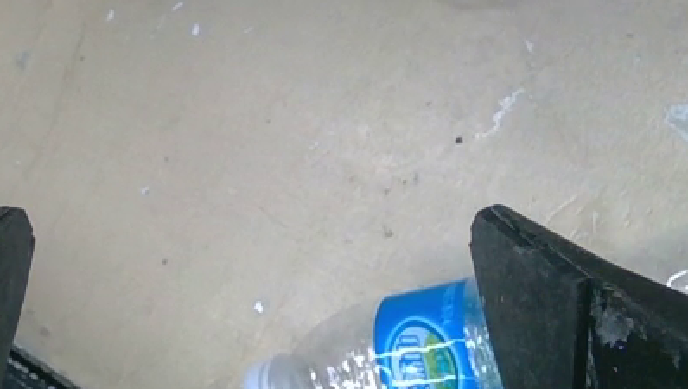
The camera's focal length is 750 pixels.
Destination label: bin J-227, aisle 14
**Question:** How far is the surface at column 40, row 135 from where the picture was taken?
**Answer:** 48.3cm

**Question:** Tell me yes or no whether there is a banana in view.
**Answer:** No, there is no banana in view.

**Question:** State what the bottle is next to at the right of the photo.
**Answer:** The bottle is next to the black gripper finger on the right.

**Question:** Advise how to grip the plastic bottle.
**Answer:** Gently, without crushing it.

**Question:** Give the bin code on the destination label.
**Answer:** J-227

